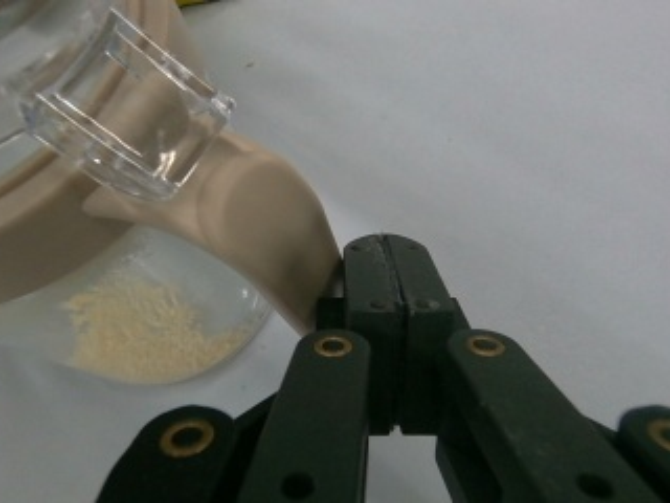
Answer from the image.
how far away is the surface at (585,227) from the camera in this shot
a. 23.8 cm
b. 14.1 cm

b

How far is the surface at (352,292) located from the surface at (583,156)?
a. 7.2 cm
b. 11.3 cm

b

If you measured straight from the surface at (453,311) to the surface at (497,86) with a ruler, what would you get?
a. 8.8 cm
b. 12.6 cm
c. 18.0 cm

b

Need depth of the surface at (352,292) from the camera.
a. 8.3 cm
b. 14.2 cm

a

